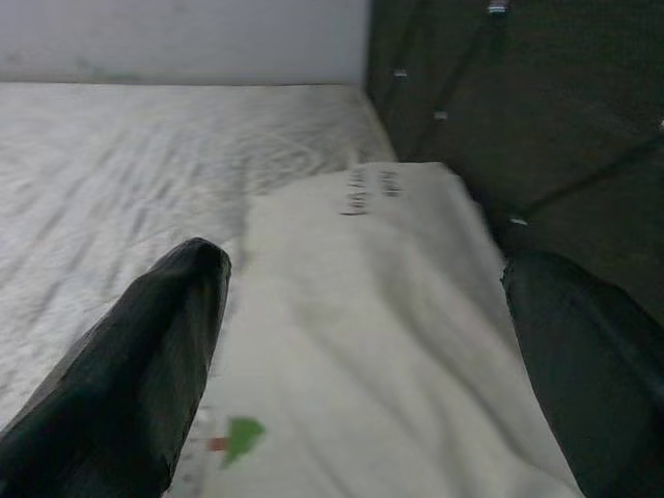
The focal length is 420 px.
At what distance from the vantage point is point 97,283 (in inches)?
23.87

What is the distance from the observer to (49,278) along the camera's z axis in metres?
0.610

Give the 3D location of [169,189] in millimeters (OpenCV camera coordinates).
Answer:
(-310, -109, 808)

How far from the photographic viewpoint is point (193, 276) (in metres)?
0.079

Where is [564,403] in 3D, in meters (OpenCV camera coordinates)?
(0.044, 0.029, 0.080)

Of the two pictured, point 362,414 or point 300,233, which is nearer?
point 362,414

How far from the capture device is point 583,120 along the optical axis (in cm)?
34.4

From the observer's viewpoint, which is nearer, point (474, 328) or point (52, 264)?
point (474, 328)

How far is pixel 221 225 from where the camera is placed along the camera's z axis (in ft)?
2.385

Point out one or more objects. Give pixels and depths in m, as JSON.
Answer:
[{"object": "pillow", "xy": [374, 343], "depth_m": 0.330}]

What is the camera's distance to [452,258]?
1.338ft

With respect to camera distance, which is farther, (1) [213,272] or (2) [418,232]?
(2) [418,232]

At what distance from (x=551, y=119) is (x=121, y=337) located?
1.365ft

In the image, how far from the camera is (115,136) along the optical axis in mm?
979

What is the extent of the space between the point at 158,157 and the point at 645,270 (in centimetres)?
87.6

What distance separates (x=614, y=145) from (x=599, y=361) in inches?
12.12

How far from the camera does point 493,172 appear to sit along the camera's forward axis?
0.497 m

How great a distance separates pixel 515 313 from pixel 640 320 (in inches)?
1.24
